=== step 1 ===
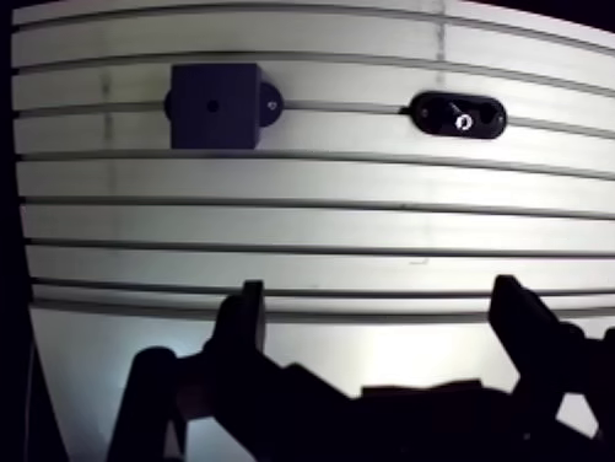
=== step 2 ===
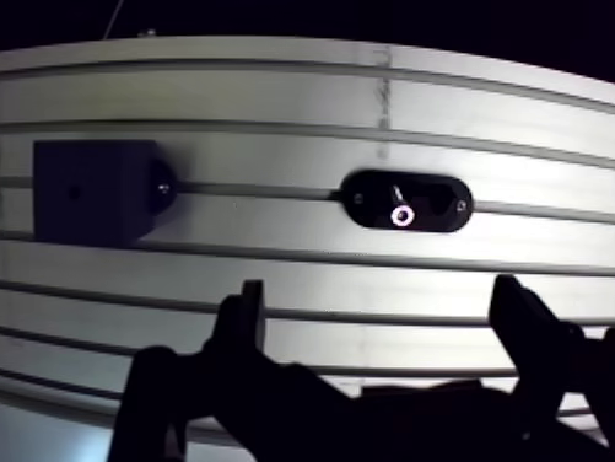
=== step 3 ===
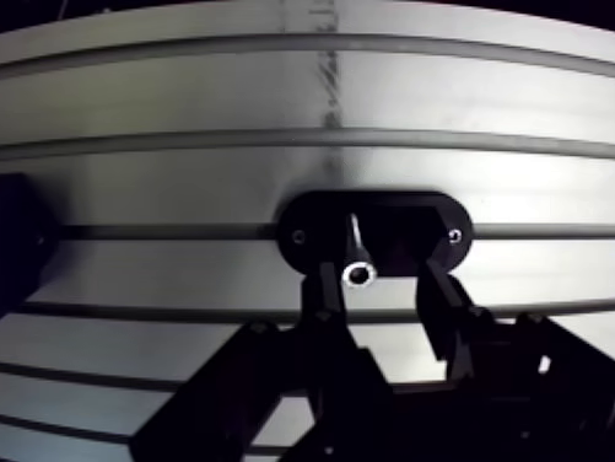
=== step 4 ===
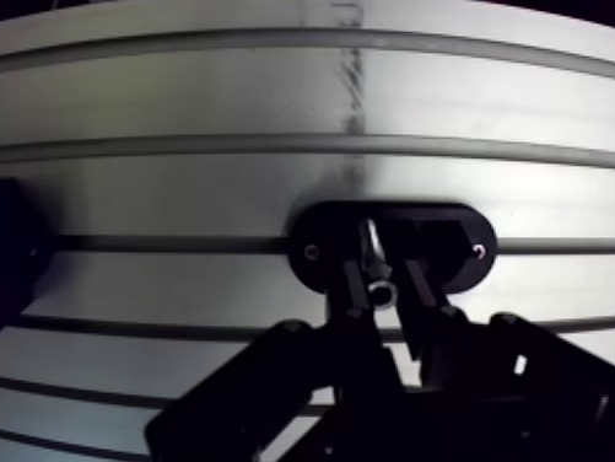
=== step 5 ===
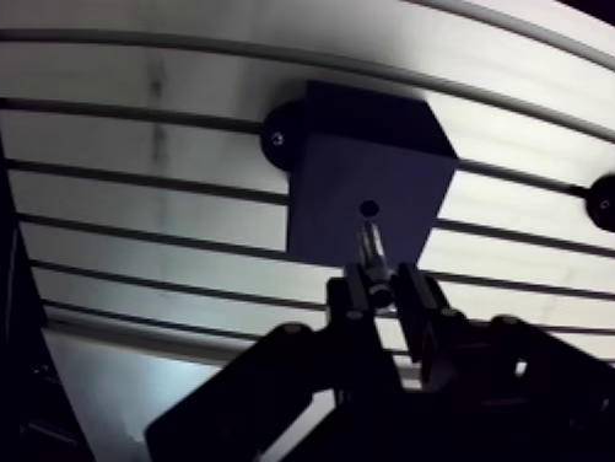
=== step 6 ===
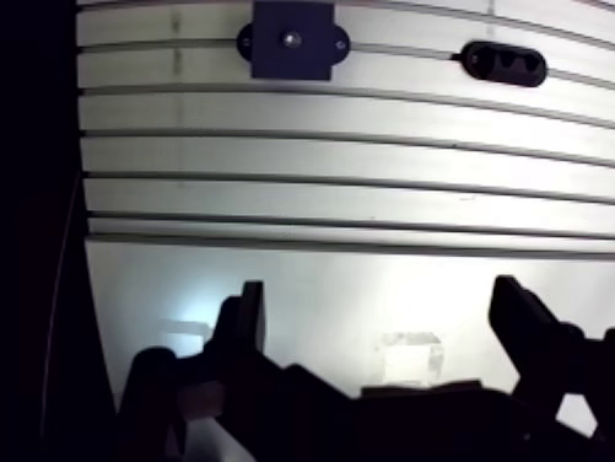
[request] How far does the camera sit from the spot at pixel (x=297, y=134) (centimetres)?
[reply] around 51.2 centimeters
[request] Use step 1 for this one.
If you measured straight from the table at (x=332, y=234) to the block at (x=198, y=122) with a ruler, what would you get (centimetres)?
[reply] around 18.6 centimeters
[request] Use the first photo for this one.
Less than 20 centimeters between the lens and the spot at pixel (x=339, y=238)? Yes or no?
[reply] no
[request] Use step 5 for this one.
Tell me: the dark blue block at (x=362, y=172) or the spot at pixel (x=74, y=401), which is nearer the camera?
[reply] the dark blue block at (x=362, y=172)
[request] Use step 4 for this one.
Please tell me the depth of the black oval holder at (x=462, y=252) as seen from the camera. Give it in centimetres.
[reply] around 21.9 centimeters
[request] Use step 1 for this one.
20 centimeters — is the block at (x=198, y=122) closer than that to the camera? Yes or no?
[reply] no
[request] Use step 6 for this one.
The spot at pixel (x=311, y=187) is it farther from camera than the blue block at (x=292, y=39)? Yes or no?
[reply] yes
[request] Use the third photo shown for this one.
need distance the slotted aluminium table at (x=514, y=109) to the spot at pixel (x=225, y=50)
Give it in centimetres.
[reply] around 15.9 centimeters
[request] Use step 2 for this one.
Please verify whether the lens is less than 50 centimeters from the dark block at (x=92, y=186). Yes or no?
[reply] yes
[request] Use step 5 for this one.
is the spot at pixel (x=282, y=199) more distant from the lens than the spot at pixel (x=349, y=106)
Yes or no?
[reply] yes
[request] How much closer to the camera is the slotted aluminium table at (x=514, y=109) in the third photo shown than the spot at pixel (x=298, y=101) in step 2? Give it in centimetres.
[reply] 12.2 centimeters
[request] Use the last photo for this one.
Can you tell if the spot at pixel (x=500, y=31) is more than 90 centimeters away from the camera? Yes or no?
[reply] no
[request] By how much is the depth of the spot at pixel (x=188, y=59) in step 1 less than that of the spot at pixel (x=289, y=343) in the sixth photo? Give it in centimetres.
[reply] 15.2 centimeters
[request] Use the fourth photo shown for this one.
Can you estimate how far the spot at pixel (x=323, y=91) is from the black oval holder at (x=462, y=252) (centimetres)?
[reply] around 10.1 centimeters
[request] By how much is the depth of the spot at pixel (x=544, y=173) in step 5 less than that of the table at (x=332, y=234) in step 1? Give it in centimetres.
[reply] 19.3 centimeters
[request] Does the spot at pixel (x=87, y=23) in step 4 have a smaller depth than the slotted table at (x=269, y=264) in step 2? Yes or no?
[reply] yes
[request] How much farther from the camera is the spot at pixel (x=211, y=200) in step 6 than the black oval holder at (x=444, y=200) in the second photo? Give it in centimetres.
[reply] 19.4 centimeters
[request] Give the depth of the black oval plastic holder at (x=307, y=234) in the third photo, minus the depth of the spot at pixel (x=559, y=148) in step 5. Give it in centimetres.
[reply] -4.8 centimeters
